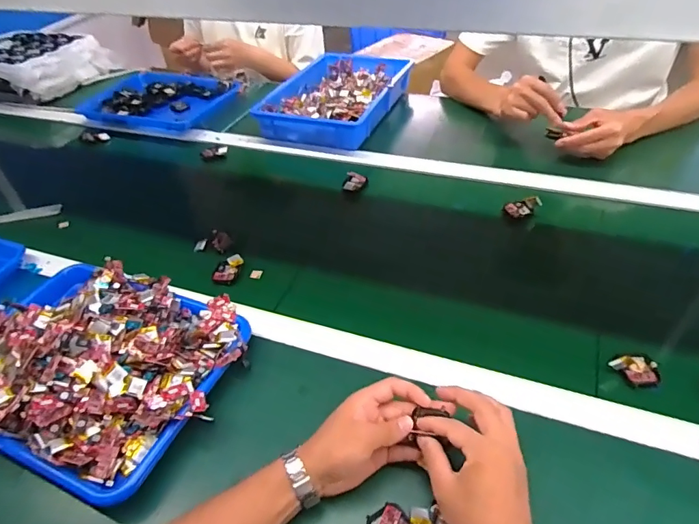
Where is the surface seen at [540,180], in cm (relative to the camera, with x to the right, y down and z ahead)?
(32.9, -13.9, 80.5)

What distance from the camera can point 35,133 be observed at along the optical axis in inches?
54.44

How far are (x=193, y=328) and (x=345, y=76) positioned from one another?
2.560 feet

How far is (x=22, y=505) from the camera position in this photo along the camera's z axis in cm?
48.3

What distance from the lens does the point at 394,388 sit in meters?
0.44

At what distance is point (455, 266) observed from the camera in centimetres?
84.1

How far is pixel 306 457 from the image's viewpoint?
0.42 meters

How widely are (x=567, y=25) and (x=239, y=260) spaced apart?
51.0 centimetres

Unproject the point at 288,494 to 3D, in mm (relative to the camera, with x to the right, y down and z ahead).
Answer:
(-55, 207, 404)

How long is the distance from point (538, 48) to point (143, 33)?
179.0 centimetres

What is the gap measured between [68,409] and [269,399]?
206mm

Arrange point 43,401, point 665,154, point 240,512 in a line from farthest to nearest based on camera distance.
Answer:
point 665,154 > point 43,401 > point 240,512

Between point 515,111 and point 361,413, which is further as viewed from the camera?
point 515,111

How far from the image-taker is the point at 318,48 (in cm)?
123.8

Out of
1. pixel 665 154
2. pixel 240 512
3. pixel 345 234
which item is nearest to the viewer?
pixel 240 512

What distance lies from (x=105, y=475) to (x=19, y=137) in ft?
4.22

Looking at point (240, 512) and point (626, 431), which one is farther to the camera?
point (626, 431)

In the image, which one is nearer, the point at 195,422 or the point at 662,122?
the point at 195,422

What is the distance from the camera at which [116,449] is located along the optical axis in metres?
0.47

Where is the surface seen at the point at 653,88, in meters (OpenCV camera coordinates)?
(0.615, -0.349, 0.954)

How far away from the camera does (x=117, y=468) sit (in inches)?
18.23

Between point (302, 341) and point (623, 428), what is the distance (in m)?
0.37

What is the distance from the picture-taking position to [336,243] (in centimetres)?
82.6
